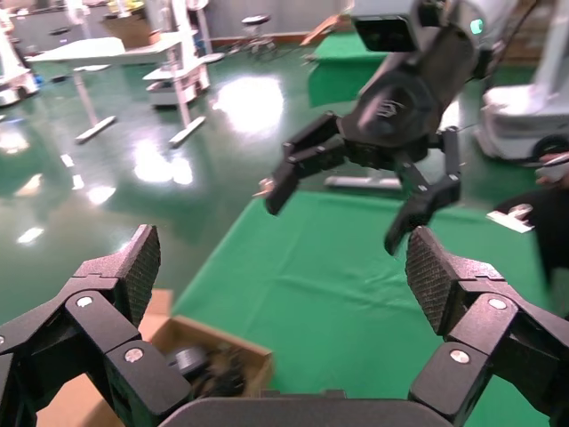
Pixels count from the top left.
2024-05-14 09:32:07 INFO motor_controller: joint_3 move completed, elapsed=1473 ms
In the actual world, the surface at [112, 92] is how far from the box seen at [254, 352]? Reply in plain English.

~4.36 metres

Tell me how far into the scene the surface at [65, 165] sits, measured from the camera. Reply in plain English.

Roughly 2.83 metres from the viewpoint.

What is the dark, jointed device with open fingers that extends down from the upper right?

A robotic arm with a gripper

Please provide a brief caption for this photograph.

A robotic gripper faces another robot arm above a table with a green covering in a workshop.

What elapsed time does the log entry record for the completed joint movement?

The log entry records an elapsed time of 1473 ms.

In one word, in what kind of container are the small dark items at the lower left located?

Box

distance from camera to the surface at [250, 215]? Reply in plain English.

Maybe 0.86 metres.

